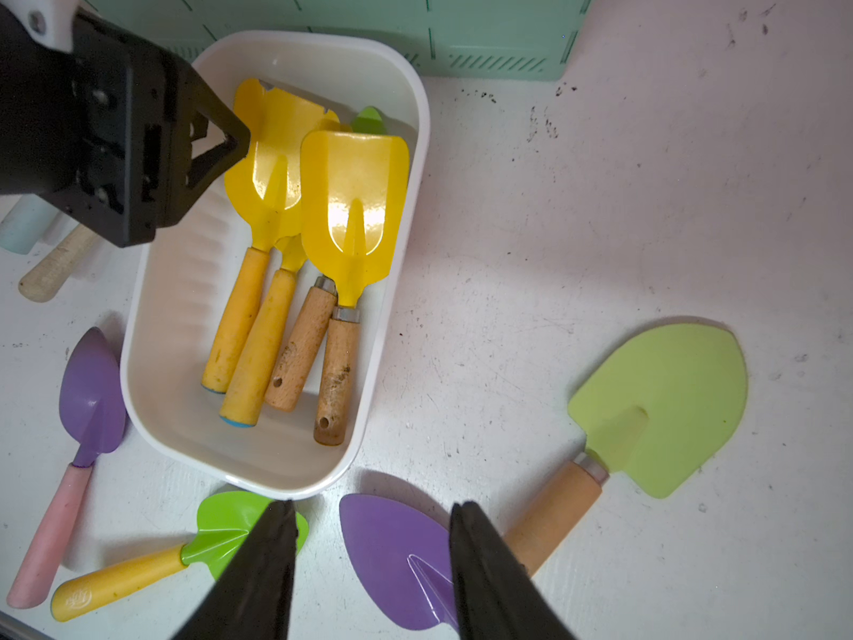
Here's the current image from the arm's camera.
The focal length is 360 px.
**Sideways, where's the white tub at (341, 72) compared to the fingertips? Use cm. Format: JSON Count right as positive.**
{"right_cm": -2.7}

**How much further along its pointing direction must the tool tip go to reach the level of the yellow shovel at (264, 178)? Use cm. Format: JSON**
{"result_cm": 20.6}

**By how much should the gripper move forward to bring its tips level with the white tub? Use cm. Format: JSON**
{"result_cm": 20.8}

